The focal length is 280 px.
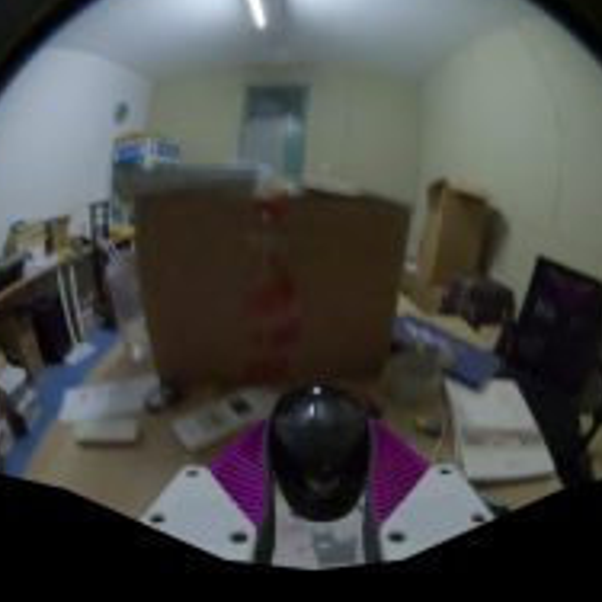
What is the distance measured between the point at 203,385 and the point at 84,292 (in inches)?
103.06

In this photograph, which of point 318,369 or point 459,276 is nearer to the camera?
point 318,369

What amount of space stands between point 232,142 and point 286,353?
382.9 cm

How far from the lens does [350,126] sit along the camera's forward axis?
3282 mm

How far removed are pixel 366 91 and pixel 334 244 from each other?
4060mm

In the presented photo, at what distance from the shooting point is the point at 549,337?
0.819 meters

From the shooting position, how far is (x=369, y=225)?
398mm

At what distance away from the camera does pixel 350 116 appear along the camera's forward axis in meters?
3.231

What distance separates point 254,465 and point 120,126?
167.33 inches

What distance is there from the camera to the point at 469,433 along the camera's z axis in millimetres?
329

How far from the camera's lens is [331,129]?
3.308 metres

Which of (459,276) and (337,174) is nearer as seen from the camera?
(459,276)

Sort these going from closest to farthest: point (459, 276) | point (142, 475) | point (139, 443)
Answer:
point (142, 475) < point (139, 443) < point (459, 276)

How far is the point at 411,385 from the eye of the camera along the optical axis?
421 millimetres

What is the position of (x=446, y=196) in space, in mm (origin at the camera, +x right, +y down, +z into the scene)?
(1034, -767, 1723)

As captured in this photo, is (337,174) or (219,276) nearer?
(219,276)

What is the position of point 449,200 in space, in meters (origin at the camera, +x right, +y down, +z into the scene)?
(1.062, -0.747, 1.727)

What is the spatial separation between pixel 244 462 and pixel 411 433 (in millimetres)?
349

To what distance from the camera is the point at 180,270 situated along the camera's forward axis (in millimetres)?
375

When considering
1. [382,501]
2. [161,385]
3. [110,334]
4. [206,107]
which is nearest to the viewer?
[382,501]

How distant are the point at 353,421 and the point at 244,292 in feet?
1.006

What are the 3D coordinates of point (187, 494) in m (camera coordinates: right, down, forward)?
(-0.041, 0.067, 0.074)

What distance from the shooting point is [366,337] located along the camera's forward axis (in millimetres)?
471
